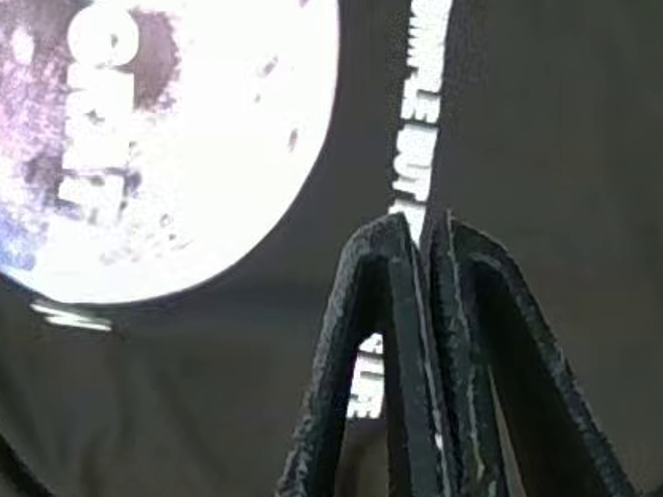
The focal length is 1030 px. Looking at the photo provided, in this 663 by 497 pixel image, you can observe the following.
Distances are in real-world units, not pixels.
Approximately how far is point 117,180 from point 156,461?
0.266 ft

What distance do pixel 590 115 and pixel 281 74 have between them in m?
0.075

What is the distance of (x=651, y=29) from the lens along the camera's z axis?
0.210 meters

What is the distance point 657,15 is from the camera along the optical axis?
20.8cm

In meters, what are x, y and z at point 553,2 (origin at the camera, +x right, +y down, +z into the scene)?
(0.047, -0.052, 0.218)

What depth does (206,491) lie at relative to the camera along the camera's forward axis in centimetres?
29.1

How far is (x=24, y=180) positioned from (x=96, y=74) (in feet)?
0.126

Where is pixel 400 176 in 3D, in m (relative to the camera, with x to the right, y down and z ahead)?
(0.016, -0.017, 0.241)

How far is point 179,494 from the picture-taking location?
0.973ft

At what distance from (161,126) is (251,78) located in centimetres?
2.9

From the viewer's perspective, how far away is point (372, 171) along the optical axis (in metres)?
0.244

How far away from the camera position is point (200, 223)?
0.267m

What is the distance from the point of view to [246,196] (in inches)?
10.22

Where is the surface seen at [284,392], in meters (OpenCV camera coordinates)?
(-0.012, 0.038, 0.268)

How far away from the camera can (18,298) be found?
0.295m

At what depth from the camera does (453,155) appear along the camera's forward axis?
0.770ft
